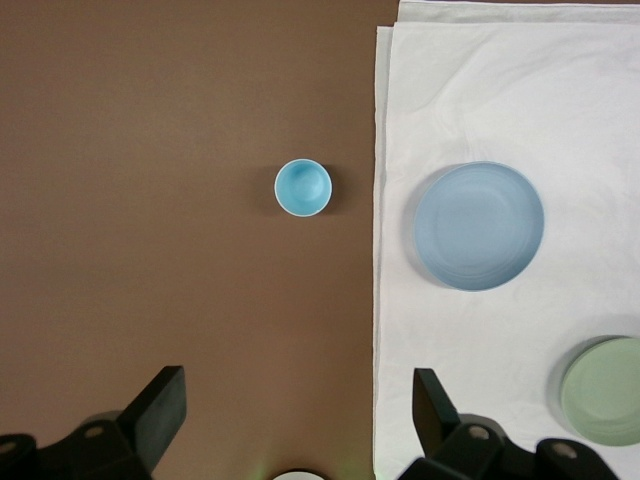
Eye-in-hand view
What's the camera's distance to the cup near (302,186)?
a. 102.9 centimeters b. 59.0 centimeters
b. 59.0 centimeters
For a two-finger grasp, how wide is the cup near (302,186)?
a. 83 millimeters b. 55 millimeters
a. 83 millimeters
